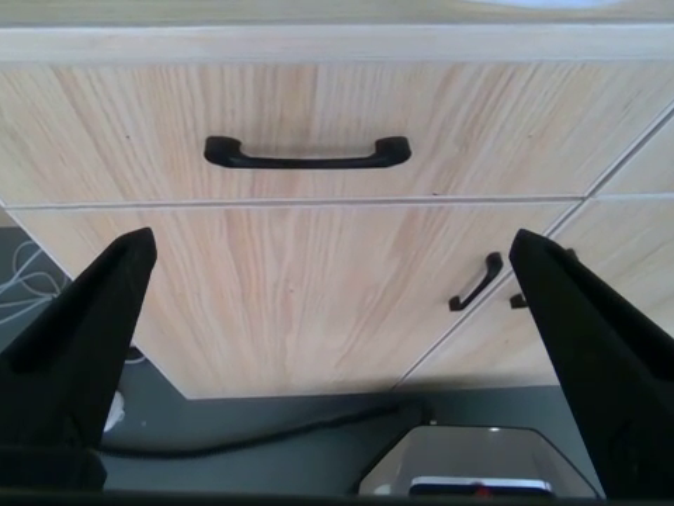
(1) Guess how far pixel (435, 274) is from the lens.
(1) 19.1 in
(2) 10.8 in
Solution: 1
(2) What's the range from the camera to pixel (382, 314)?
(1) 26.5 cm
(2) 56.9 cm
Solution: 2
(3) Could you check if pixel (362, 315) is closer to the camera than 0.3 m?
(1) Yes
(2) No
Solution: 2
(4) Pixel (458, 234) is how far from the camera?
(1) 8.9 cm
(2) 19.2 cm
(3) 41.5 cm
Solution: 3
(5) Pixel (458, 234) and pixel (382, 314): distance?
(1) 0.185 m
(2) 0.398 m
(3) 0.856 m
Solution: 1
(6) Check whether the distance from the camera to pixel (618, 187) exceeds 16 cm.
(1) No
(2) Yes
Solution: 2
